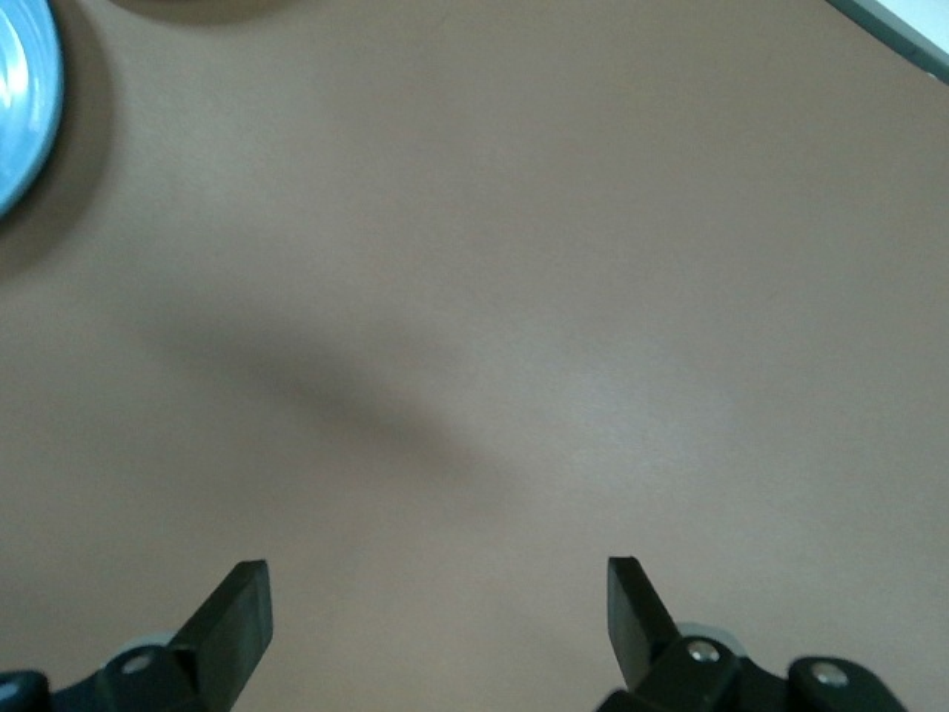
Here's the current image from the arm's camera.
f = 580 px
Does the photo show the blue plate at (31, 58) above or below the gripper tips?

The blue plate at (31, 58) appears above the gripper tips in the photo.

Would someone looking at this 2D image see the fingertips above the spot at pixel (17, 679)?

Yes.

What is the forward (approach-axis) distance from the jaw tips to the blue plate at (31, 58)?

Close to 154 millimetres.

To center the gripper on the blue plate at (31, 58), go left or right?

Left, judging by the image.

